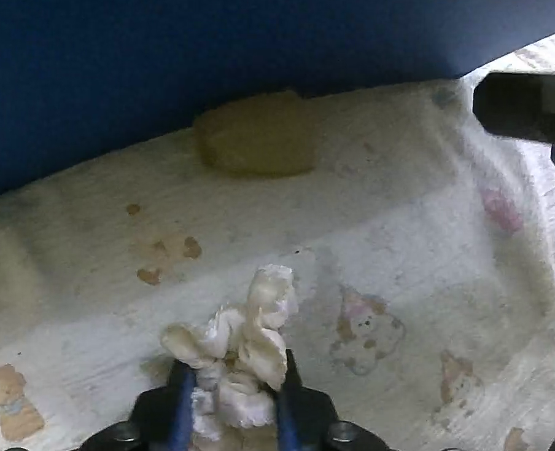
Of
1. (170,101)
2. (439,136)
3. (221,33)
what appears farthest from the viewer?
(439,136)

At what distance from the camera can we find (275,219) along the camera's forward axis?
0.460 ft

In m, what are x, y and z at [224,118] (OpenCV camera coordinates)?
(-0.019, -0.040, 0.138)

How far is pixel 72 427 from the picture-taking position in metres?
0.099

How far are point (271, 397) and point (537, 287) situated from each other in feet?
0.463

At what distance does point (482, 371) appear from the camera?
13.3 centimetres

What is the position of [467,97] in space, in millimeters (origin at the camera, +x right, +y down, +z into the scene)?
(110, -75, 190)

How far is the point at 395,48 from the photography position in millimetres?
124

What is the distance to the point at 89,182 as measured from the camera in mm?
129

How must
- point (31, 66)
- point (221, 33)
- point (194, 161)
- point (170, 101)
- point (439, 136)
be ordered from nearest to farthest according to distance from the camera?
point (31, 66), point (221, 33), point (170, 101), point (194, 161), point (439, 136)

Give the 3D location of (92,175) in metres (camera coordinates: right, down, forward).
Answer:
(-0.069, -0.020, 0.130)

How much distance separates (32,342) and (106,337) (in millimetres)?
28

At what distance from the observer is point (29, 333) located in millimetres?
107

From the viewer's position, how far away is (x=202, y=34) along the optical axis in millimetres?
78

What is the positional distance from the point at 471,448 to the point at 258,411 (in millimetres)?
101

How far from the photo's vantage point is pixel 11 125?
0.078 metres

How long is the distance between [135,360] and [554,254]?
201mm

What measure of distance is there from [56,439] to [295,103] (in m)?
0.153

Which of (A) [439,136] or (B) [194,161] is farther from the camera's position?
(A) [439,136]

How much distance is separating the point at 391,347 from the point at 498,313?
58mm

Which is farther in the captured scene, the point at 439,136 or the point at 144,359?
the point at 439,136

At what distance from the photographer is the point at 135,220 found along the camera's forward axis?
0.129 m

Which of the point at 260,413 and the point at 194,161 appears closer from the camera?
the point at 260,413
